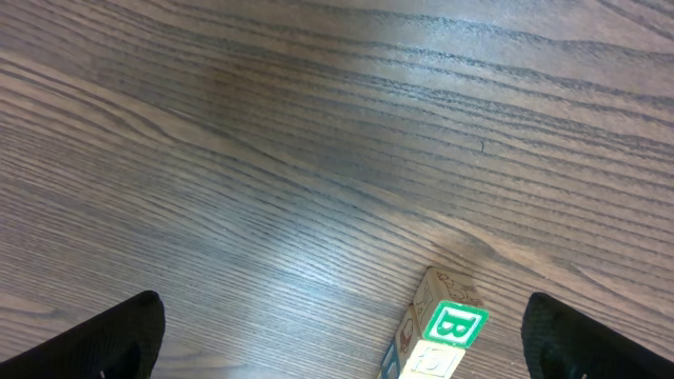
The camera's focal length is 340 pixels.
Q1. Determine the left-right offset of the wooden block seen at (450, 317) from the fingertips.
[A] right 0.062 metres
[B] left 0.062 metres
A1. A

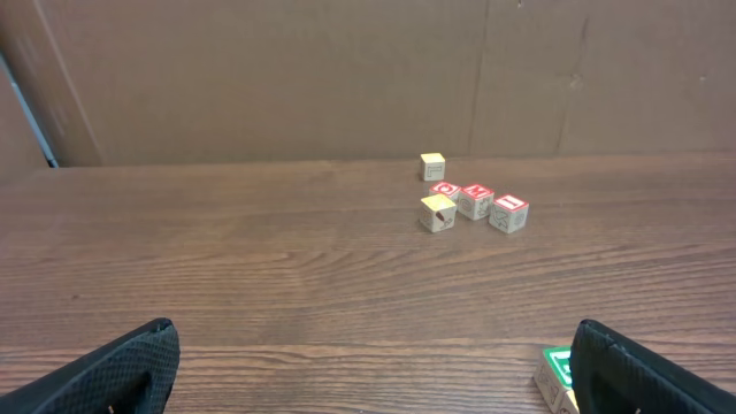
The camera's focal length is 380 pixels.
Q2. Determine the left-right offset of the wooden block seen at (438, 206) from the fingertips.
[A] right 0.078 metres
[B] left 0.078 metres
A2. A

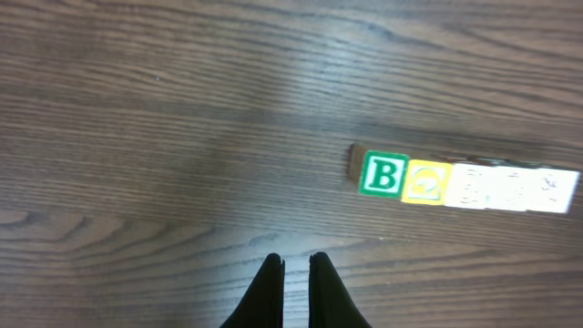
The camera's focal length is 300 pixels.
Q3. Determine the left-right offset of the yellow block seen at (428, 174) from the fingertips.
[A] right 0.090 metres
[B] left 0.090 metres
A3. A

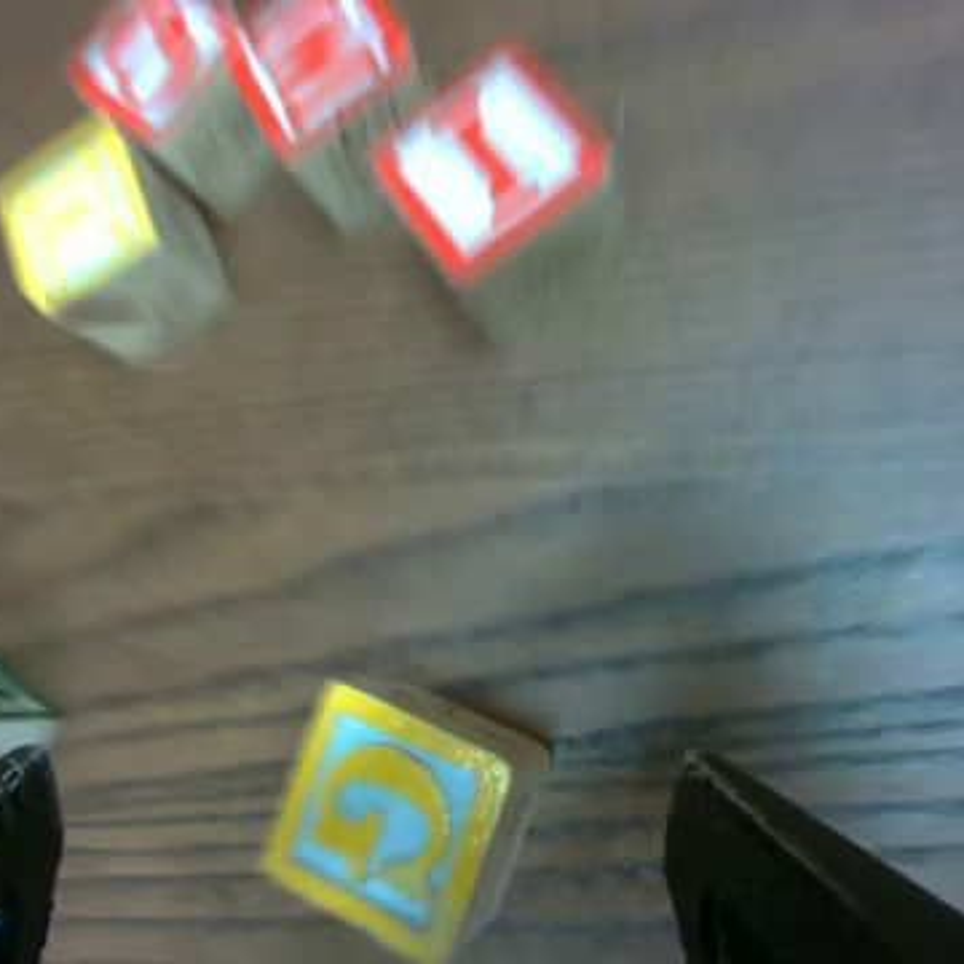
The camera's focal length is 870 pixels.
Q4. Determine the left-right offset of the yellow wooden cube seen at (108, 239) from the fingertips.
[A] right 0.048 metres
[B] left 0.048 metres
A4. B

